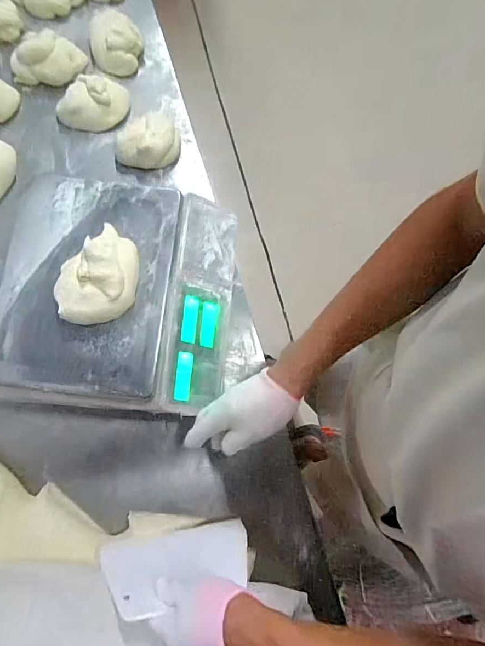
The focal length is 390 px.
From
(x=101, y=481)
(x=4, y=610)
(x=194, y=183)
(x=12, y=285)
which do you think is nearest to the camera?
(x=4, y=610)

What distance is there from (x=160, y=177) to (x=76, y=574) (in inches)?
24.81

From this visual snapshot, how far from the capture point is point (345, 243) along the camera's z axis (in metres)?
1.46

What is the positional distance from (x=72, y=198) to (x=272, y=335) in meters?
1.05

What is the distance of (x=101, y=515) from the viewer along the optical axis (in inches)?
21.23

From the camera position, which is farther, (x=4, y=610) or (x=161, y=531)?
(x=161, y=531)

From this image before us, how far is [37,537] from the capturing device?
1.614 ft

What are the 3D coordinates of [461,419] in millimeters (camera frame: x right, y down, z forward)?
(162, 73, 304)

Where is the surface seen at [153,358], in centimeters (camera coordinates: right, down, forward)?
(-12.1, 4.8, 51.0)

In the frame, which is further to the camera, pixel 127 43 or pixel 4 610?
pixel 127 43

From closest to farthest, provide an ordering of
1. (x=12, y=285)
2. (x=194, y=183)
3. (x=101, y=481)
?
(x=12, y=285) < (x=101, y=481) < (x=194, y=183)

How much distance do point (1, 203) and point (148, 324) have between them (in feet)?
1.26

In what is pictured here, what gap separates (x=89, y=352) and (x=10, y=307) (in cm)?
12.4

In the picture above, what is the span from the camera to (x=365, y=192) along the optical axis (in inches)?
55.12

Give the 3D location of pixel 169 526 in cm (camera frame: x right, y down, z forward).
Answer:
(-10.5, 29.0, 53.1)

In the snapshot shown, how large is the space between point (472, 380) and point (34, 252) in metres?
0.53

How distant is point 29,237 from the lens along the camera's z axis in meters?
0.53

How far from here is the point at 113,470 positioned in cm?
57.9

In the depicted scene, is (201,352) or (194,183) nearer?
(201,352)

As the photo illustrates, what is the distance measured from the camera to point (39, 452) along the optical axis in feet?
1.83

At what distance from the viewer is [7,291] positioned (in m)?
0.51

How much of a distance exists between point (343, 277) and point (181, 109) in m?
0.93

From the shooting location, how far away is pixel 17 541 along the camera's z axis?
0.48 meters
